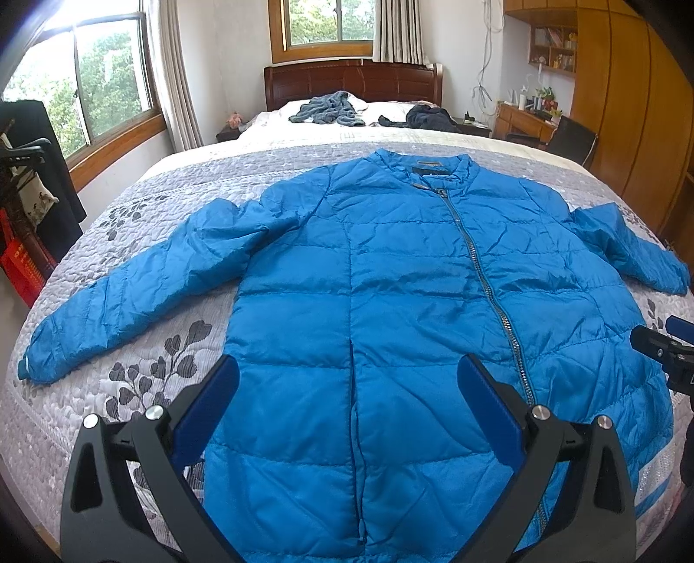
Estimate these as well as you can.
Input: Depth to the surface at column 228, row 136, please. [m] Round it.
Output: ~2.20 m
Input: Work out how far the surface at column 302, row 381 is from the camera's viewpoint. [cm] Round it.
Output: ~16 cm
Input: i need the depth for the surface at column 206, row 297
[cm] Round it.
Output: ~23 cm
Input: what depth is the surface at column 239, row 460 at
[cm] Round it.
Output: ~13 cm
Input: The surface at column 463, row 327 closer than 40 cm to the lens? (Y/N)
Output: Y
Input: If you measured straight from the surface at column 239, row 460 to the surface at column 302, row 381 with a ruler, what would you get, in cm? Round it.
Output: ~7 cm
